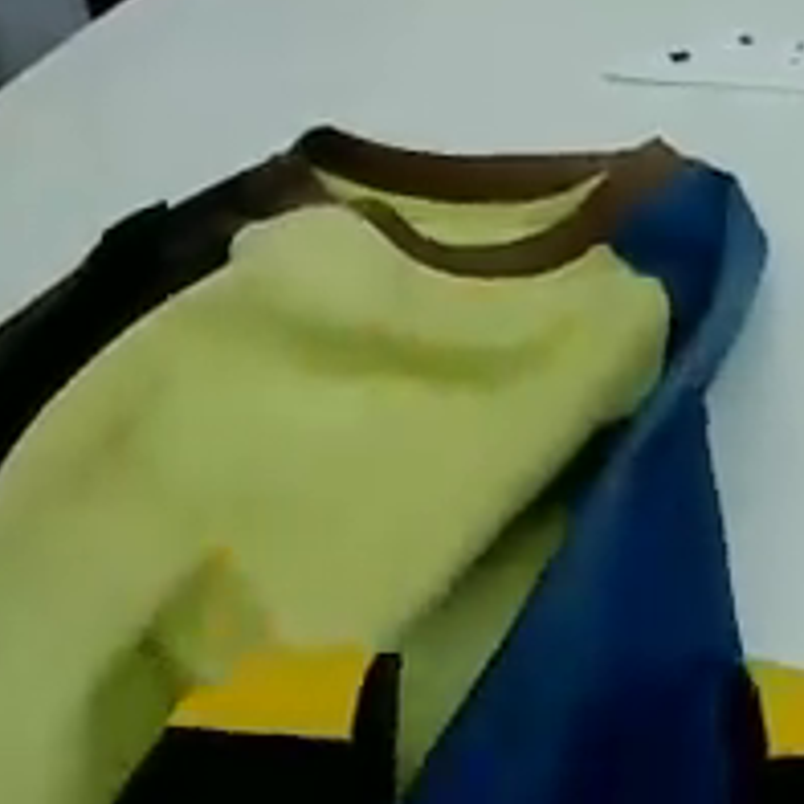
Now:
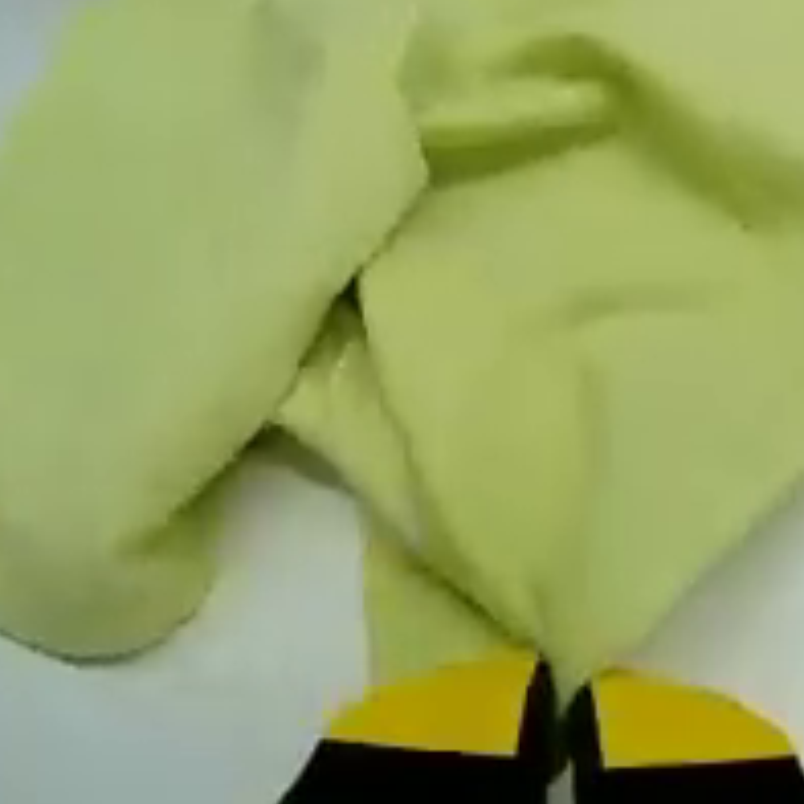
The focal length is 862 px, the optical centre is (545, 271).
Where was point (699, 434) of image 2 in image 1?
out of view
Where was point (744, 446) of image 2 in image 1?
out of view
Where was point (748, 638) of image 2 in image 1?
out of view
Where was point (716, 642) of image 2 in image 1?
out of view
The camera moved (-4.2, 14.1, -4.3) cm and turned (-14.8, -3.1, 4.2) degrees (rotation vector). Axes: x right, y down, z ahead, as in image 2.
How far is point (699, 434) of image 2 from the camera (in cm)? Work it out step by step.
Match in image 1: out of view, so can't triangulate
Depth ≈ 13.2 cm
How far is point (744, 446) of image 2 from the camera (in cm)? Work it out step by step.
Match in image 1: out of view, so can't triangulate
Depth ≈ 13.0 cm
